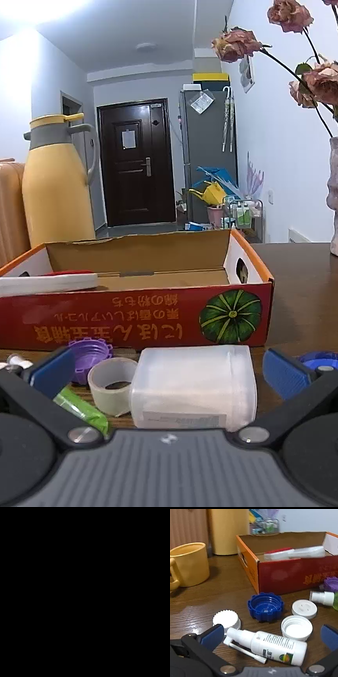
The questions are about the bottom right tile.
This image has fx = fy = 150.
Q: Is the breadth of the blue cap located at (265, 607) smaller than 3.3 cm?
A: no
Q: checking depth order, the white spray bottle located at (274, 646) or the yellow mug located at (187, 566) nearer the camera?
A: white spray bottle
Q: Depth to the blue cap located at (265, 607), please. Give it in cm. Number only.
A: 24.2
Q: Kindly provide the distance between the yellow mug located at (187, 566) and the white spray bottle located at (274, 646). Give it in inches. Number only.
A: 9.6
